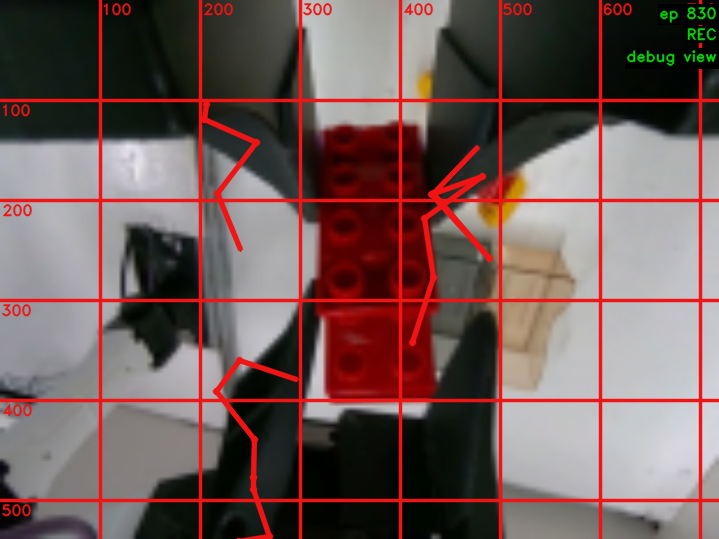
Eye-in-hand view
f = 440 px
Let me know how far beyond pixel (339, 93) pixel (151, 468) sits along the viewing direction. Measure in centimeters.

26.7 cm

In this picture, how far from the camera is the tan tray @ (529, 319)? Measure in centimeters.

55.2 cm

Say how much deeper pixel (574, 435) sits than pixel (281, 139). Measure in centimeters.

54.4 cm

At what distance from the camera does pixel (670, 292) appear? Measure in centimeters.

49.2 cm

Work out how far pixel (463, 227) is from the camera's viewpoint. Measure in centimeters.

51.6 cm

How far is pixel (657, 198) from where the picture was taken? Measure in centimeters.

44.8 cm

